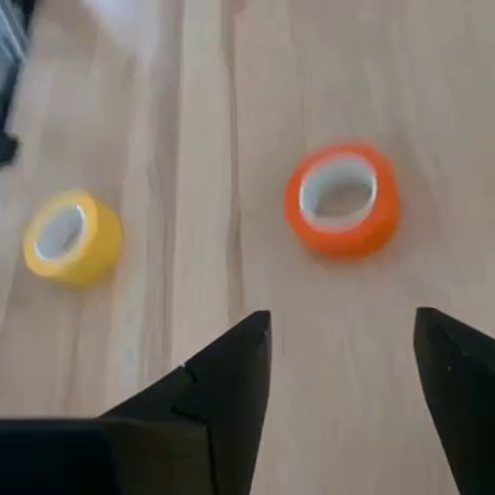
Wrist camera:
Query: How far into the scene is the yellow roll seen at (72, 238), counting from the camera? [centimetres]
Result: about 29.7 centimetres
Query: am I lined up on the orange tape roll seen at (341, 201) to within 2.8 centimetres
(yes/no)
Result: yes
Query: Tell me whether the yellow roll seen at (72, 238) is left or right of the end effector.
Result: left
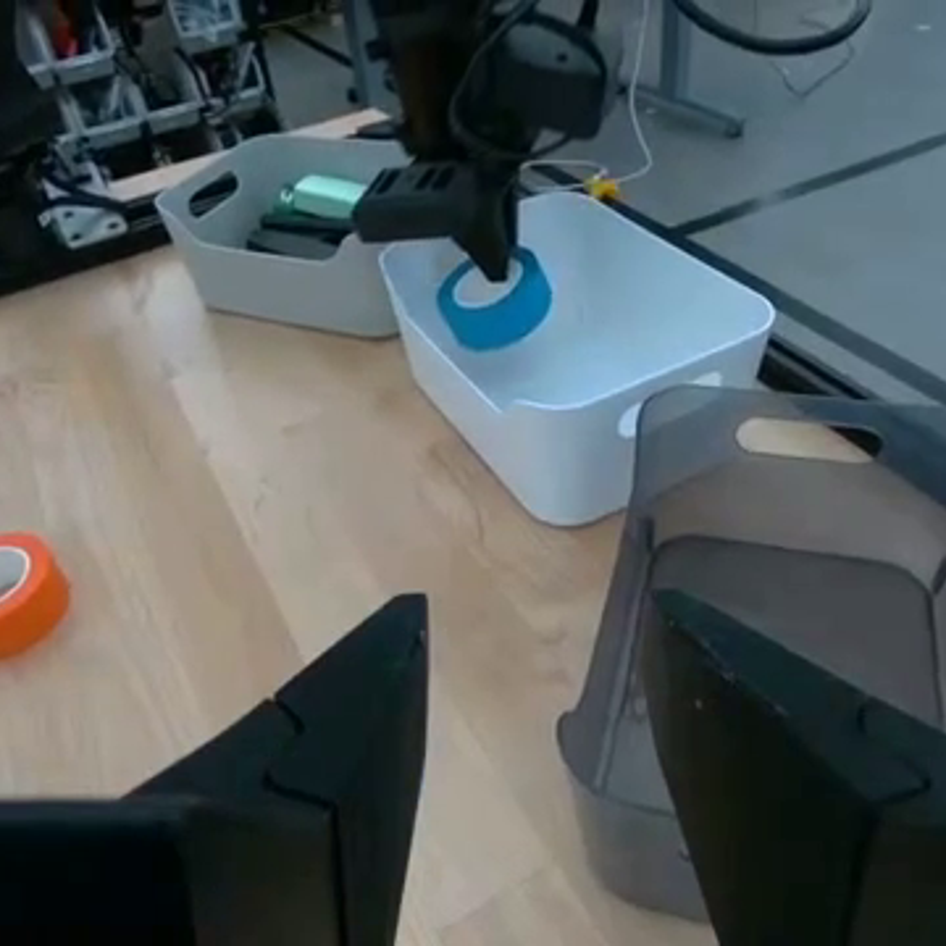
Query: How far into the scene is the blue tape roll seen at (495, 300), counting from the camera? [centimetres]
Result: about 48.1 centimetres
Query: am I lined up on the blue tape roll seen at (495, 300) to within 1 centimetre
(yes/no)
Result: no
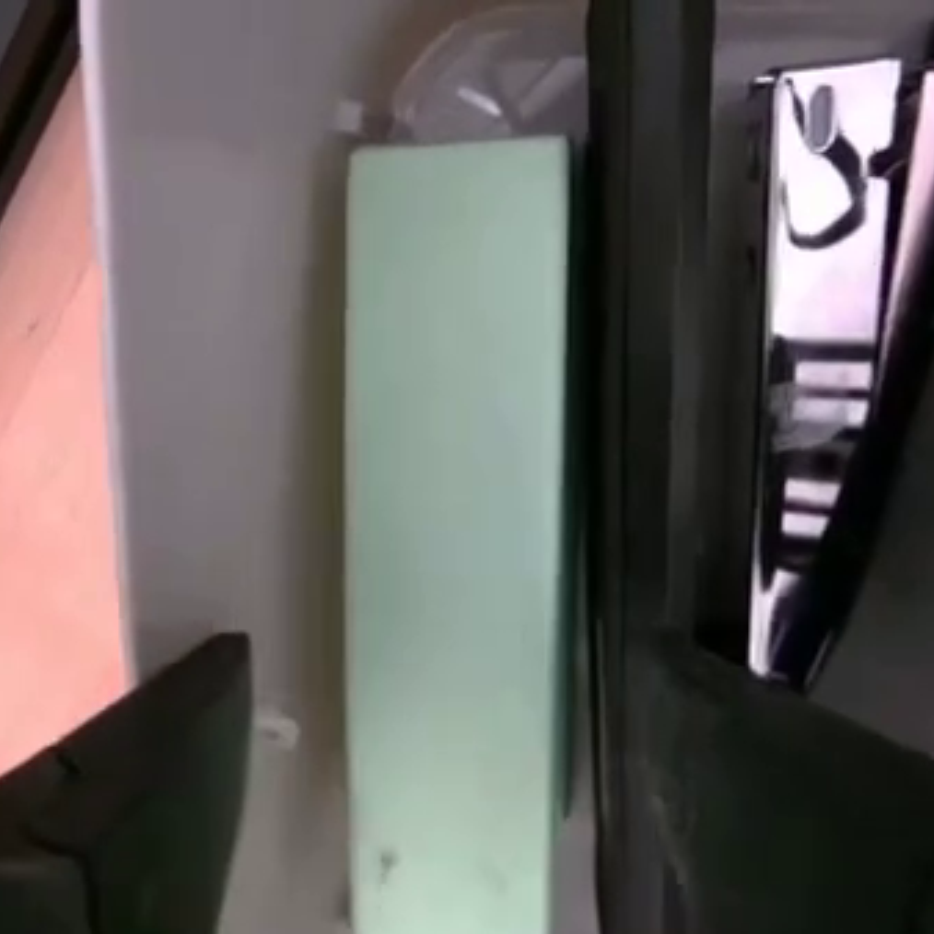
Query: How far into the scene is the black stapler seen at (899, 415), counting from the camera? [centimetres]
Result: about 10.7 centimetres
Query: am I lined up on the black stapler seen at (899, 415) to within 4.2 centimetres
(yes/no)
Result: no
